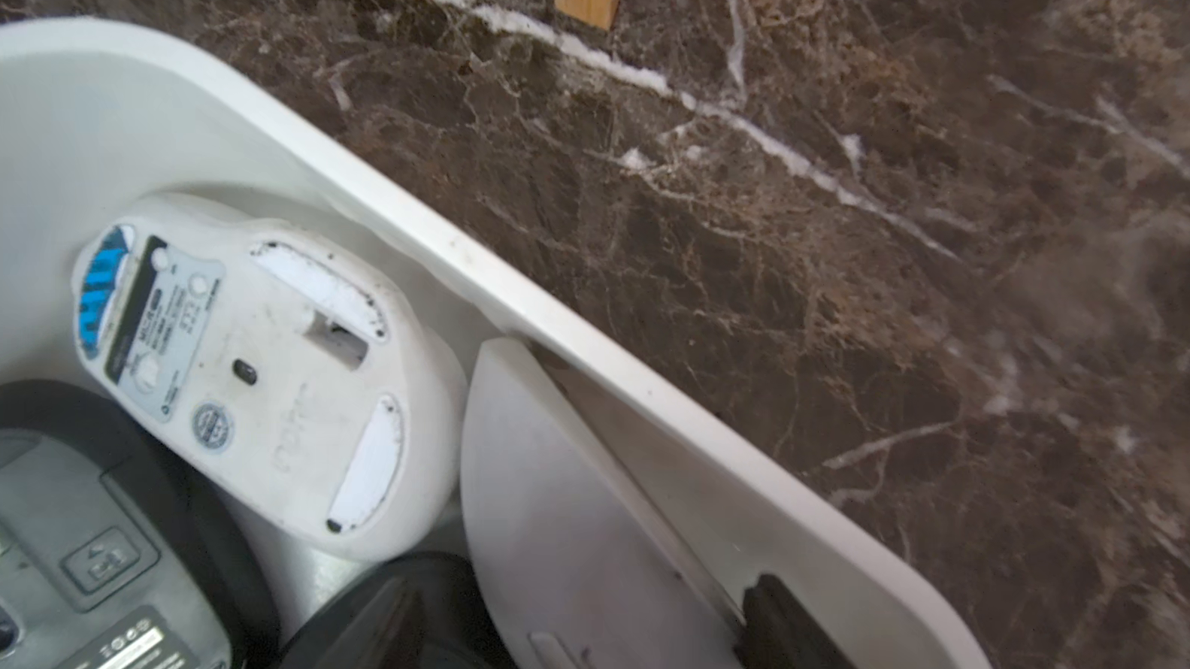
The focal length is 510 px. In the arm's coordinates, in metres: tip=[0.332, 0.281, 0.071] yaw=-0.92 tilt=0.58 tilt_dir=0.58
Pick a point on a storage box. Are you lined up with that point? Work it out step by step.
Storage box: pixel (15, 126)
Going straight down, the gripper lands at: (568, 523)
Gap right in the image ≈ -0.115 m
Gap up in the image ≈ 0.086 m
Image right, in the arm's axes = (cos(yaw), sin(yaw)) = (cos(-0.92), sin(-0.92)) = (0.606, -0.796)
Image up, in the arm's axes = (-sin(yaw), cos(yaw)) = (0.796, 0.606)
Move = gap right × image right + gap up × image up = -0.115 × (0.606, -0.796) + 0.086 × (0.796, 0.606) = (-0.001, 0.144) m
Goal = tip + move = (0.332, 0.281) + (-0.001, 0.144) = (0.331, 0.425) m
Distance to move = √((-0.001)² + 0.144²) = 0.144 m
Lined up (within 0.02 m)? 0.144 ≥ 0.02, so no
